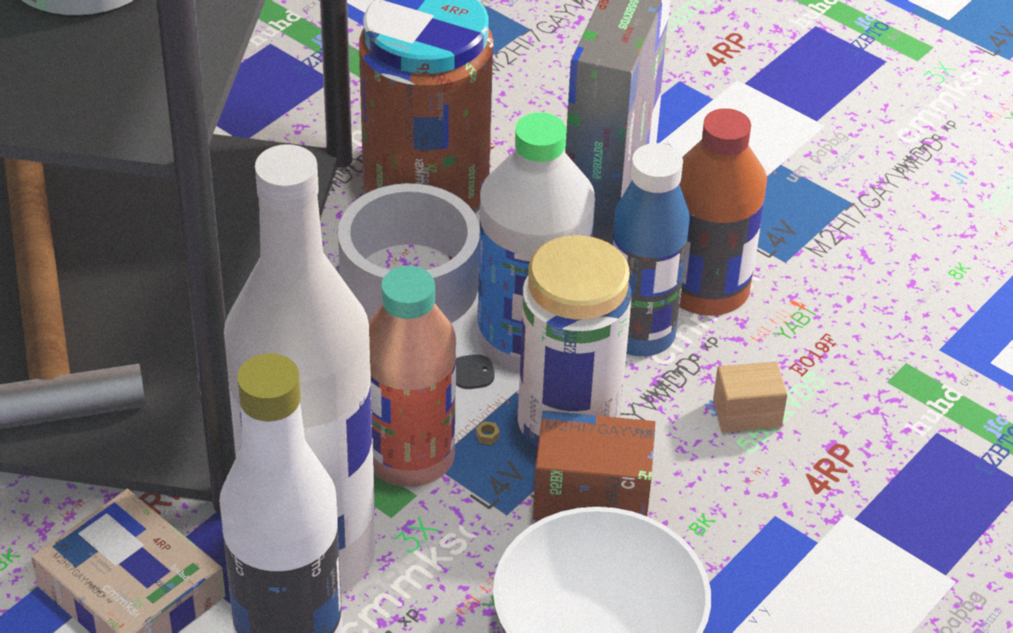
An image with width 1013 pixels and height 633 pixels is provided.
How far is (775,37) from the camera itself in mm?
1621

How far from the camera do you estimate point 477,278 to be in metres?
1.412

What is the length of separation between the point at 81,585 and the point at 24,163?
1.175ft

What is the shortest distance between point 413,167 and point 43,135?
0.356m

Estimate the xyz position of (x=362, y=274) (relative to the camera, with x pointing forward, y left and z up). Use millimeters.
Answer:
(1370, 91, 26)

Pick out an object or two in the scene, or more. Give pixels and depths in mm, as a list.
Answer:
- jar [426, 95]: 1379 mm

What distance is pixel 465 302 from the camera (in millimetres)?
1401

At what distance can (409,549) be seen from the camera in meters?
1.270

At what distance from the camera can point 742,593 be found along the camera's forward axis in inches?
49.37

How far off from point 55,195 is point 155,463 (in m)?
0.256

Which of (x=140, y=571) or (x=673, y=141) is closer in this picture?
(x=140, y=571)

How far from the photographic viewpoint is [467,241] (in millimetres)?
1386

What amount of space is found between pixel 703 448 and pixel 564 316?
0.155 m

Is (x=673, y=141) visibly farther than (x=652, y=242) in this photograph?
Yes

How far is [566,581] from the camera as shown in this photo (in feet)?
4.100

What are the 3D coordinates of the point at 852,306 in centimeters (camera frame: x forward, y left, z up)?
(142.2, -22.8, 0.7)

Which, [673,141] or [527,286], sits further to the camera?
[673,141]

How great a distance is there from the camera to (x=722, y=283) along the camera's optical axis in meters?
1.392
